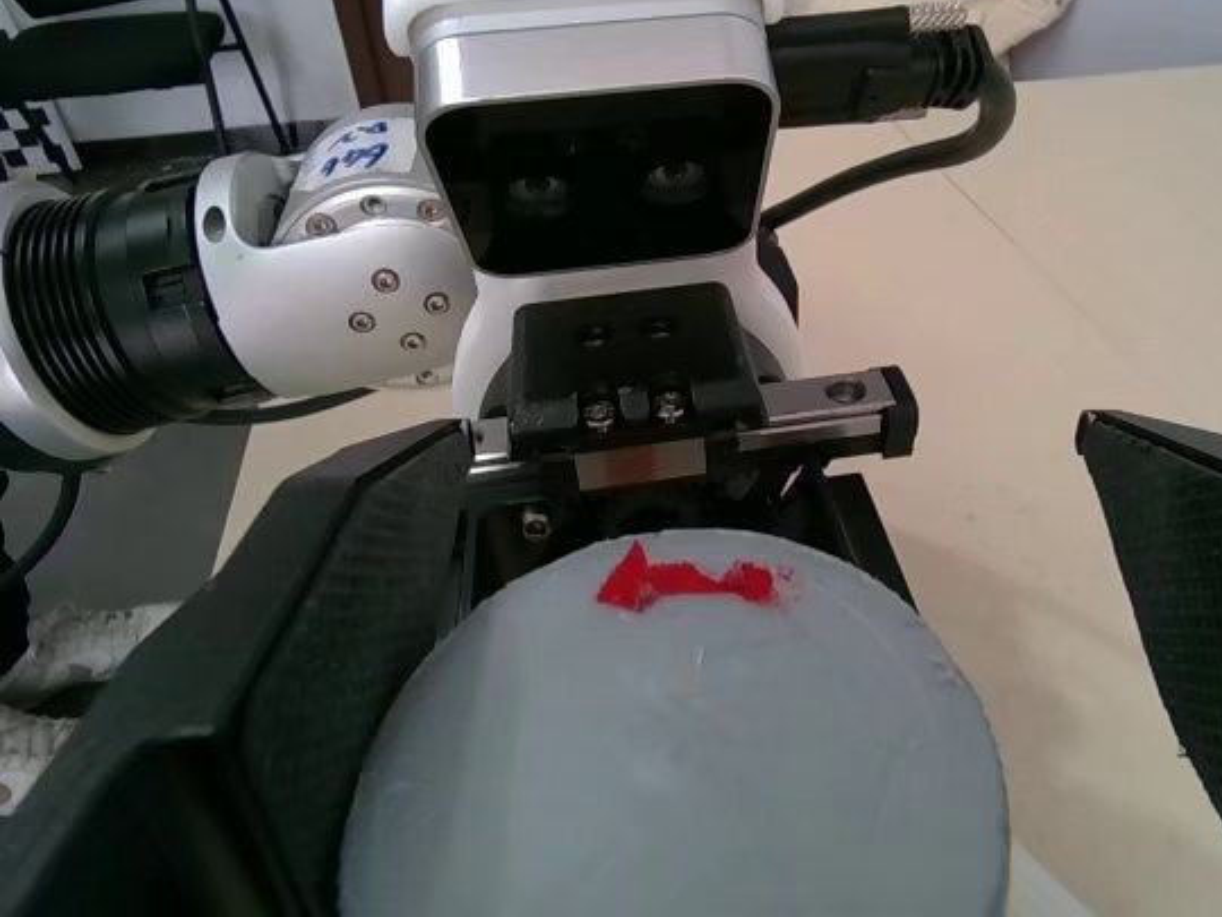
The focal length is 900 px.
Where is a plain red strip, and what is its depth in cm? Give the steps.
Pixel: (641, 583)
Edges: (611, 572), (772, 601)
Apparent span = sqrt((772 - 611)**2 + (601 - 572)**2) = 164 px
True span ~ 1.4 cm
Distance = focal length * true span / apparent span = 900 * 1.4 / 164 = 7.7 cm
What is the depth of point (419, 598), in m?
0.085
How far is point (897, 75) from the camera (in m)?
0.122
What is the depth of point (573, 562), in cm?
8.1
